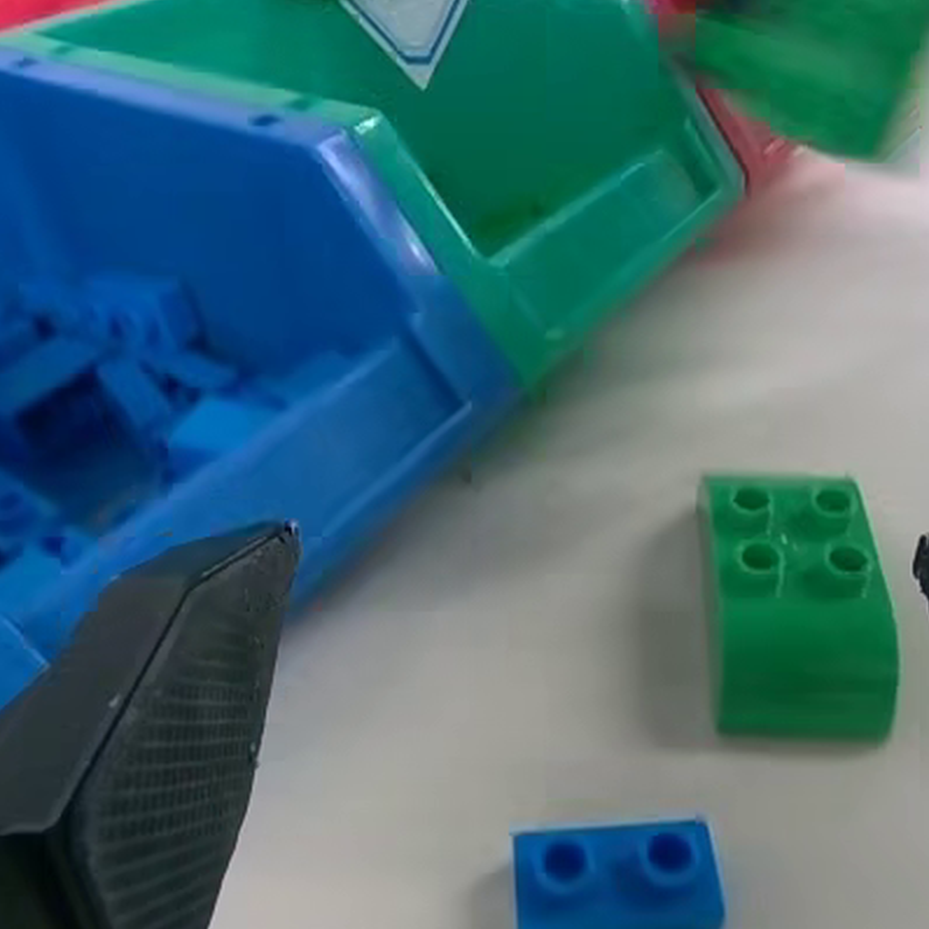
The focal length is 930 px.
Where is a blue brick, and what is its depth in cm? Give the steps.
Location: (617, 885)
Edge pixels: (513, 892), (720, 879)
Span in the image = √((720 - 513)² + (892 - 879)²) = 207 px
Physical span ≈ 3.2 cm
Distance from the camera = focal length · physical span / span in the image = 930 · 3.2 / 207 = 14.4 cm
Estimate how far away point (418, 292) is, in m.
0.193
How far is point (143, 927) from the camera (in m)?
0.064
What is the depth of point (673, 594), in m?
0.202
